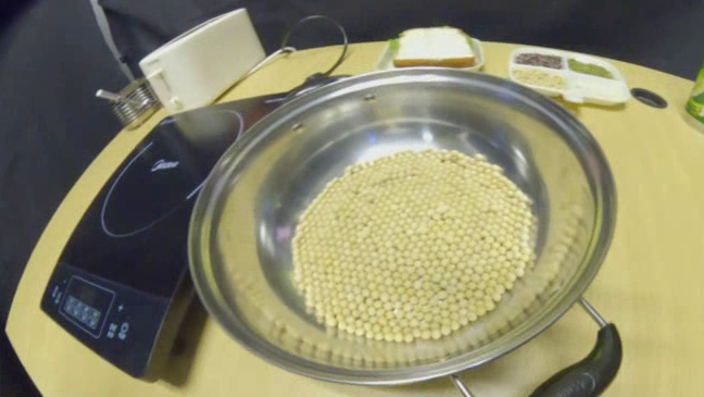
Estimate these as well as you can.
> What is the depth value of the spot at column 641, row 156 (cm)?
27.0 cm.
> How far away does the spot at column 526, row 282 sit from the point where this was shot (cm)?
Around 18.8 cm.
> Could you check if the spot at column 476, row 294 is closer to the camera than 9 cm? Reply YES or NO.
NO.
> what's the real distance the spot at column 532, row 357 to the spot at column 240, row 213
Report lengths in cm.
Around 23.9 cm.
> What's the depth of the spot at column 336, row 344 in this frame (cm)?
Somewhere near 18.8 cm.
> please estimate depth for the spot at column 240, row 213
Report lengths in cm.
Estimated at 26.6 cm.
